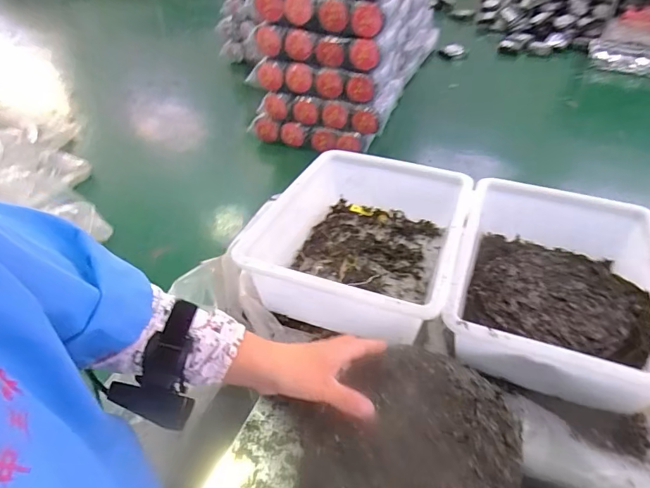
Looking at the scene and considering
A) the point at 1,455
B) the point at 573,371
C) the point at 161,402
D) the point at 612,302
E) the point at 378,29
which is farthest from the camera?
the point at 378,29

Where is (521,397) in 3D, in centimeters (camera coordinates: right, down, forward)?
(25.4, 19.8, 54.1)

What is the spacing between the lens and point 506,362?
53.0 cm

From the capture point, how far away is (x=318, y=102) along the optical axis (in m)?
2.498

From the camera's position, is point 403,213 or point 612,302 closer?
point 612,302

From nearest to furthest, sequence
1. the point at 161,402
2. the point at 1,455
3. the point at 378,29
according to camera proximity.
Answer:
the point at 1,455 → the point at 161,402 → the point at 378,29

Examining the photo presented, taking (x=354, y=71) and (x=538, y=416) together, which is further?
(x=354, y=71)

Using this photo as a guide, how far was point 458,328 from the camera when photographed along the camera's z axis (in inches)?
19.88

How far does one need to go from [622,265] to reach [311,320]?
1.814 feet

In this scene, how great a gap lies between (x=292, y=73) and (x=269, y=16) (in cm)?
31.2

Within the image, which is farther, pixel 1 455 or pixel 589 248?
pixel 589 248

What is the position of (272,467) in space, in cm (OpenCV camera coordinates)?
(-7.9, 34.1, 66.9)

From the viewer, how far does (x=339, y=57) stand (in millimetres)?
2333

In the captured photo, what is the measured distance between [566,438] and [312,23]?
227.7cm

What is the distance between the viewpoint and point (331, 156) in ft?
2.767

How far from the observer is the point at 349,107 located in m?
2.454

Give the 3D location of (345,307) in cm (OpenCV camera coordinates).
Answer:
(2.7, 8.0, 54.8)

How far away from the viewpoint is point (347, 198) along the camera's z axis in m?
0.856

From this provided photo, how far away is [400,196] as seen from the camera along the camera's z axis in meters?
0.818

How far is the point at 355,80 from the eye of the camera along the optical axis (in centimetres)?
238.1

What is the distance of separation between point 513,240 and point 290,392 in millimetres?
540

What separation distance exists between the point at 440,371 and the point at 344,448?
13.0 cm

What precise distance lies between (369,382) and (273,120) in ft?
7.956
